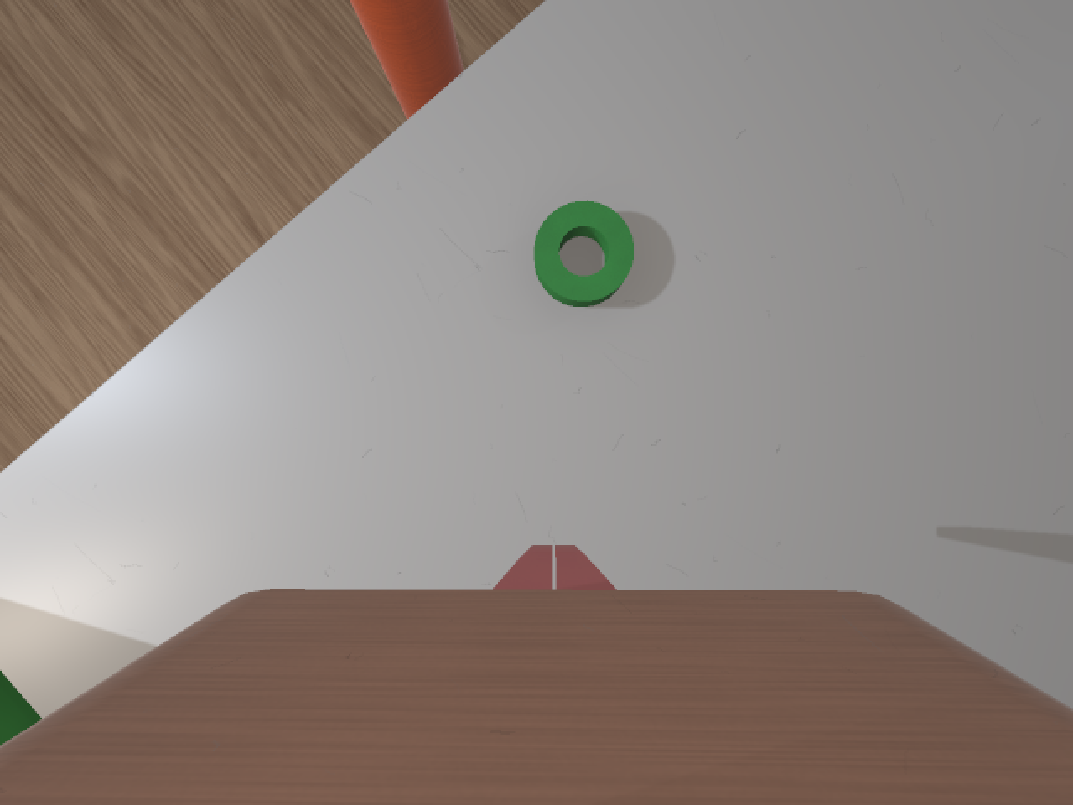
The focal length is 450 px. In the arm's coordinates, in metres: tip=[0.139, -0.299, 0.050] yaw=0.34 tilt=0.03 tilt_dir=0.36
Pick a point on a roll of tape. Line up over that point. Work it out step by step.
Roll of tape: at (594, 228)
Going straight down, the gripper lands at: (547, 479)
Gap right in the picture ≈ 0.032 m
Gap up in the picture ≈ 0.164 m
Picture right, in the arm's axes = (cos(yaw), sin(yaw)) = (cos(0.34), sin(0.34)) = (0.943, 0.333)
Picture up, in the arm's axes = (-sin(yaw), cos(yaw)) = (-0.333, 0.943)
Move = gap right * picture right + gap up * picture up = 0.032 * (0.943, 0.333) + 0.164 * (-0.333, 0.943) = (-0.024, 0.165) m
Goal = tip + move = (0.139, -0.299) + (-0.024, 0.165) = (0.115, -0.134) m
Distance to move = sqrt((-0.024)^2 + 0.165^2) = 0.167 m
Lined up before moving (within 0.02 m)? 0.167 >= 0.02, so no
